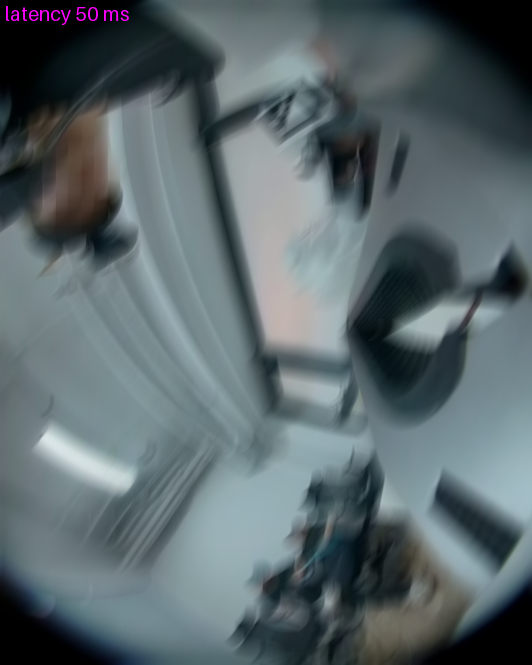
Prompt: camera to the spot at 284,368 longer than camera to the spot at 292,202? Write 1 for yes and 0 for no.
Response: 1

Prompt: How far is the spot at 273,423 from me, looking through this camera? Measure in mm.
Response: 1795 mm.

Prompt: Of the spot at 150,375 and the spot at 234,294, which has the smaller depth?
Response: The spot at 150,375.

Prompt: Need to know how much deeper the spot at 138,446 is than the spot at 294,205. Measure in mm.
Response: 948 mm.

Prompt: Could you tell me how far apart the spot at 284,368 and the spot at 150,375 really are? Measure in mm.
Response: 1117 mm.

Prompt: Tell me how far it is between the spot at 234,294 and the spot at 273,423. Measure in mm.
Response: 1603 mm.

